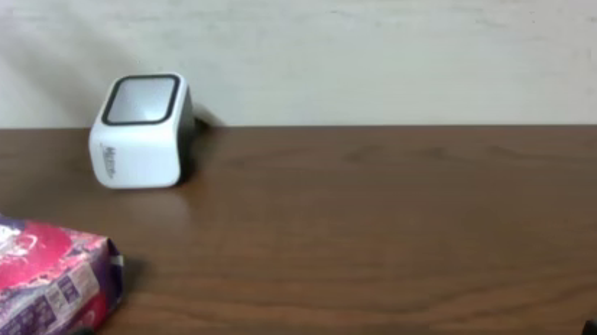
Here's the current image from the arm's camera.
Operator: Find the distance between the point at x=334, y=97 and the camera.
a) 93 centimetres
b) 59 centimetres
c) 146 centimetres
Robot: b) 59 centimetres
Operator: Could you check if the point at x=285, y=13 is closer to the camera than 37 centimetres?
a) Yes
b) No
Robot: b) No
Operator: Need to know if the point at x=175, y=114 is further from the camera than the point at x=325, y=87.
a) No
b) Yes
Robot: a) No
